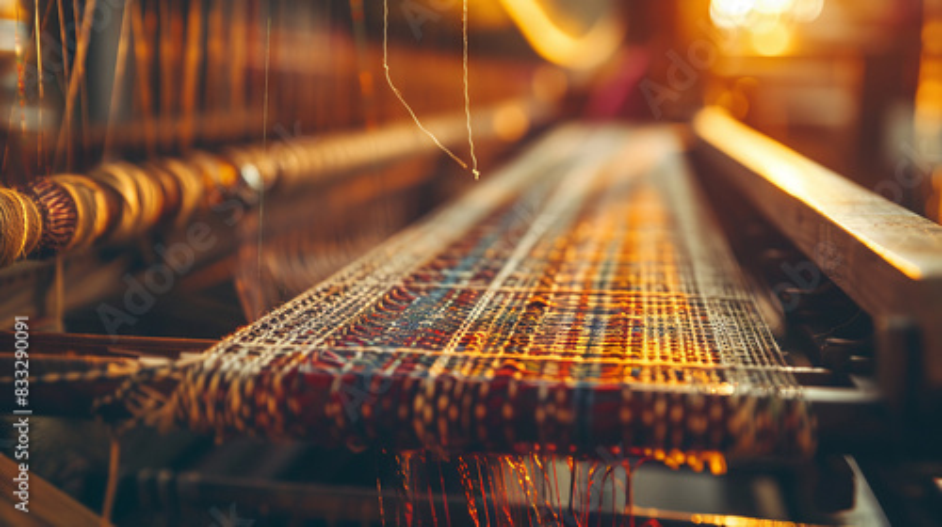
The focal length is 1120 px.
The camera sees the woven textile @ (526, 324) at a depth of 82 centimetres.
